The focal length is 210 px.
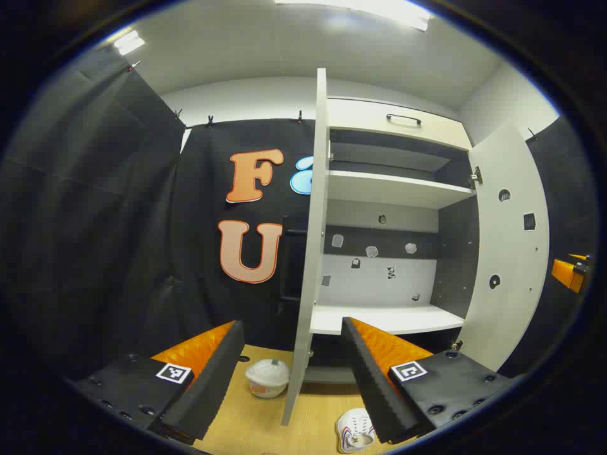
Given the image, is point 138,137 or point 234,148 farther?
point 234,148

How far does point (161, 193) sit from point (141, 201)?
0.132m

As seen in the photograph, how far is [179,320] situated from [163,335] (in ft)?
0.435

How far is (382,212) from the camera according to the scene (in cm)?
70.3

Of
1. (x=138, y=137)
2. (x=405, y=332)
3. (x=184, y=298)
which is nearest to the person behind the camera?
(x=405, y=332)

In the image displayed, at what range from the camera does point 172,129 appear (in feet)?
2.544

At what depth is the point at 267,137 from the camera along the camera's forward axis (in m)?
0.919

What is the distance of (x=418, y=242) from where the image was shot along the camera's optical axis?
0.677 metres

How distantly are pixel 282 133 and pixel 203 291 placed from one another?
0.967 metres

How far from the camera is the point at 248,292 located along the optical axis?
2.736 feet

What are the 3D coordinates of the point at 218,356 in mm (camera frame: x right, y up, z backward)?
(-45, -81, -82)

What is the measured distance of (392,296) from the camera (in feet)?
2.142

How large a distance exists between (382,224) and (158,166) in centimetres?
100.5

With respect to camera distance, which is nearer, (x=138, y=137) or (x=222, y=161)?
(x=138, y=137)

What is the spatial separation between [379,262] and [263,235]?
0.488 meters

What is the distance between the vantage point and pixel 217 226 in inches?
34.00

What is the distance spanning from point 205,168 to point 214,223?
1.075 feet

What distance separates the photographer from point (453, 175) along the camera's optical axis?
0.620m

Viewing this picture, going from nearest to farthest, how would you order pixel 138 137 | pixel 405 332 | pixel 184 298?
pixel 405 332
pixel 138 137
pixel 184 298

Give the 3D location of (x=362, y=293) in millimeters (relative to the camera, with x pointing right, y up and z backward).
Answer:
(213, -265, -664)

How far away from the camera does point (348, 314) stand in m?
0.527

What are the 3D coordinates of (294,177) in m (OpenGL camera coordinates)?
(-0.039, 0.255, -0.877)
